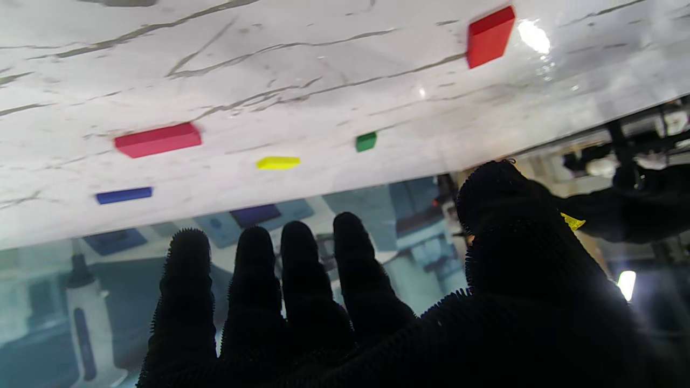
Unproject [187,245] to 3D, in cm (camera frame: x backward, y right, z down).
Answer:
(-11.9, -5.9, 2.0)

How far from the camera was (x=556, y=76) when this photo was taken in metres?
0.242

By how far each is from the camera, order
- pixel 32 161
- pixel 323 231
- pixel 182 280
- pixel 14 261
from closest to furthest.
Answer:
pixel 182 280 < pixel 32 161 < pixel 14 261 < pixel 323 231

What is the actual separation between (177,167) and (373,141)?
0.178 meters

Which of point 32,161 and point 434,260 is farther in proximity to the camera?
point 434,260

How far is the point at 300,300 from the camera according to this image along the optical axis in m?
0.108

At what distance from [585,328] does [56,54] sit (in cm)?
15.1

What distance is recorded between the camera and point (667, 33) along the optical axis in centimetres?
21.2

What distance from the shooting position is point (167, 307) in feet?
0.343

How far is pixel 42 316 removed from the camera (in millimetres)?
485

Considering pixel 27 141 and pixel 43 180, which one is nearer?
pixel 27 141

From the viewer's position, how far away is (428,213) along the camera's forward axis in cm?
111.7

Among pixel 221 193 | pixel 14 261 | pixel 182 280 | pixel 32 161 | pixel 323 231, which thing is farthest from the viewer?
pixel 323 231

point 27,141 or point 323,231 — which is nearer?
point 27,141

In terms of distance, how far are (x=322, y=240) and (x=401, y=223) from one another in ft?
1.083

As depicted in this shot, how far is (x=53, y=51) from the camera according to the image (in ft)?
0.294

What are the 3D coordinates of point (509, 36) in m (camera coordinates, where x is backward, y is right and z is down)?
(-0.157, 0.094, -0.085)

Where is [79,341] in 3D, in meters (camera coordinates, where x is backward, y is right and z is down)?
(-0.496, -0.436, 0.251)

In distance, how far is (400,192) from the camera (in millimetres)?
1064

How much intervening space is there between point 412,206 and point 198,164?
930 mm

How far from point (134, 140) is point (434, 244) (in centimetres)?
107.4

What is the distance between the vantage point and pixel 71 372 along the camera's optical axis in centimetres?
47.3

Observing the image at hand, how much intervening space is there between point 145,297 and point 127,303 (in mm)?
30
